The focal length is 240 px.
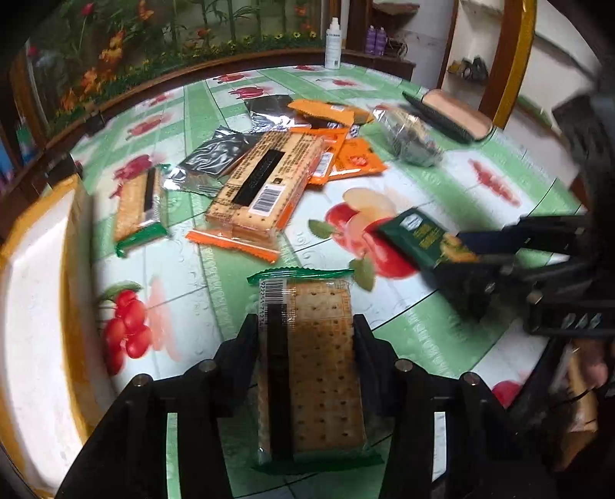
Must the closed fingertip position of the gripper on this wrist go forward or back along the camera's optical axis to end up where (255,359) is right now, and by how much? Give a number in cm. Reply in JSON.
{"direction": "back", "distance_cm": 3.3}

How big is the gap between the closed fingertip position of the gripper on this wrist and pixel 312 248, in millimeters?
51

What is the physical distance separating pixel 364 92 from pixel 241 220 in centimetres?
42.1

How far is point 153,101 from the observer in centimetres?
41.0

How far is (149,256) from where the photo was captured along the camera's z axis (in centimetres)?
15.3

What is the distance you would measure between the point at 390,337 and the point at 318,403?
2.36 inches

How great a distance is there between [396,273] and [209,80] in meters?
0.658

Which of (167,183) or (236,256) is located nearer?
(236,256)

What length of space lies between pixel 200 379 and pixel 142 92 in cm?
135.9

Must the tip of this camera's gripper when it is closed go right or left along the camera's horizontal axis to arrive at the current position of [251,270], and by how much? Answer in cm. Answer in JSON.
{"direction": "left", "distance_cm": 3.5}

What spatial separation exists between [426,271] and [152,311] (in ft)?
0.621

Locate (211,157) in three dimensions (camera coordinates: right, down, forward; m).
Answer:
(-0.084, -0.090, 0.185)

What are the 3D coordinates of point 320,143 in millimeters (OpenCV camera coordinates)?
(12, -94, 178)

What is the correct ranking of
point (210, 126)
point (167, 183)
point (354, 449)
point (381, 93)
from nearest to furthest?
point (354, 449) → point (167, 183) → point (210, 126) → point (381, 93)

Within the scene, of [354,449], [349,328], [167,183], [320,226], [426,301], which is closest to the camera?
[354,449]

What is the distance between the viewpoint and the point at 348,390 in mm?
91

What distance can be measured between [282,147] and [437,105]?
377mm

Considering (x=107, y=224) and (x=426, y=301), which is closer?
(x=426, y=301)

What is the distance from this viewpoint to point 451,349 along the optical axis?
0.119 m

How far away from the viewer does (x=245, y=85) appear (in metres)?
0.406

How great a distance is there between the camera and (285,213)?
0.509 feet

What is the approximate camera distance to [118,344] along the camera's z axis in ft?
0.371

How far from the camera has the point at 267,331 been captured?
106 mm

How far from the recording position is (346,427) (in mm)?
81

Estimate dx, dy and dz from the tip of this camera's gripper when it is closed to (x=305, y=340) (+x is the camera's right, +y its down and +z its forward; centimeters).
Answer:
(0.0, 0.3, -2.7)

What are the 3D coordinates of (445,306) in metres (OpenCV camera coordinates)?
(0.093, 0.032, 0.136)

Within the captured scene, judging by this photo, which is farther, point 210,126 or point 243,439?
point 210,126
